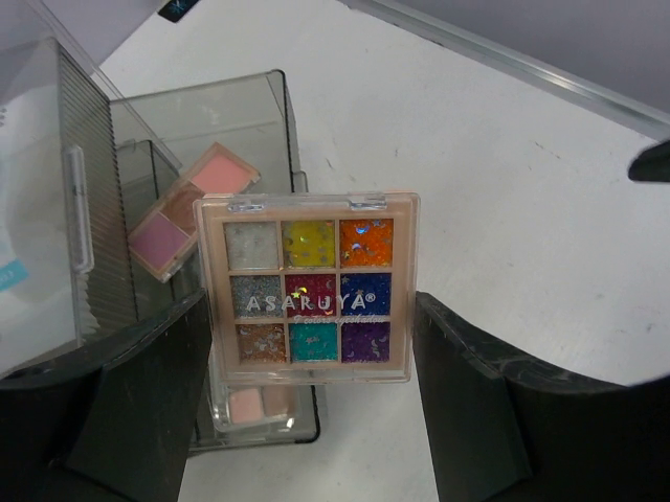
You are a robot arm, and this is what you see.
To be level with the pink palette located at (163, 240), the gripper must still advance 111 millimeters.
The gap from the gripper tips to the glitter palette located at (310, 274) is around 12 millimeters.
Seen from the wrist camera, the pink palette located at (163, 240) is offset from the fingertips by 112 millimeters to the left.
